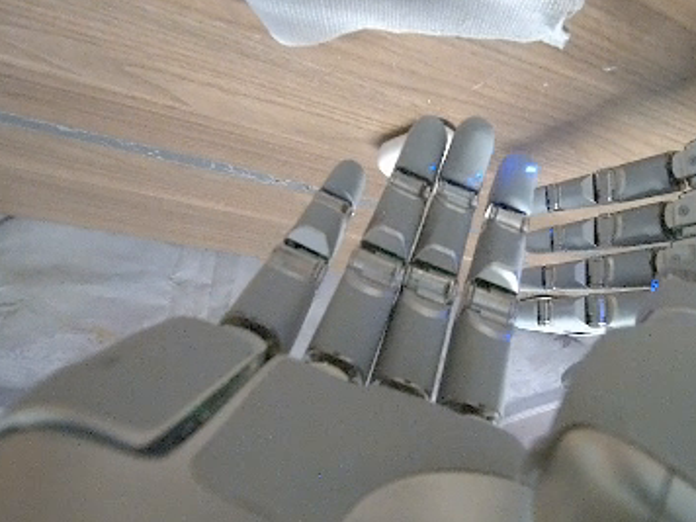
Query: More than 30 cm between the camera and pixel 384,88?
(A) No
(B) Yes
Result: A
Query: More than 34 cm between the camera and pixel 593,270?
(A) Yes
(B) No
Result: B
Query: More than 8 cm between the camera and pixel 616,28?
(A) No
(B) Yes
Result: B
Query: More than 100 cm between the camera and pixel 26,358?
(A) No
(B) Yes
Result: A
